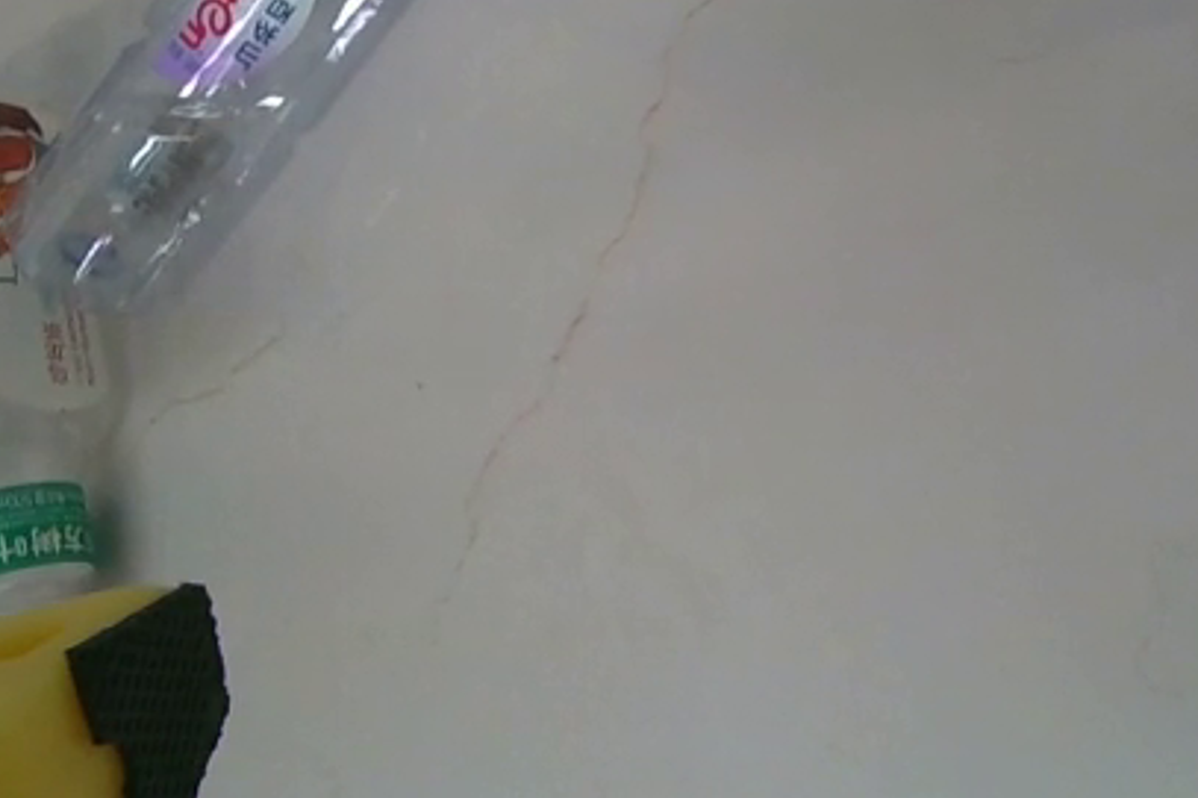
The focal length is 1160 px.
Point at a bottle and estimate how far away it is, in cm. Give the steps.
Location: (284, 1)
Opposite edges: (153, 6), (309, 121)
Span in pixels = sqrt((309 - 153)^2 + (121 - 6)^2) = 194 px
Actual span ≈ 5.5 cm
Depth = focal length * actual span / span in pixels = 1160 * 5.5 / 194 = 32.9 cm
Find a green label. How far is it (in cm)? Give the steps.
Location: (36, 525)
Opposite edges: (2, 488), (21, 569)
Span in pixels = sqrt((21 - 2)^2 + (569 - 488)^2) = 83 px
Actual span ≈ 2.6 cm
Depth = focal length * actual span / span in pixels = 1160 * 2.6 / 83 = 36.3 cm
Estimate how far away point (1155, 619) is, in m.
0.213
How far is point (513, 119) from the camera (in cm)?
32.7
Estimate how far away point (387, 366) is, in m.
0.334
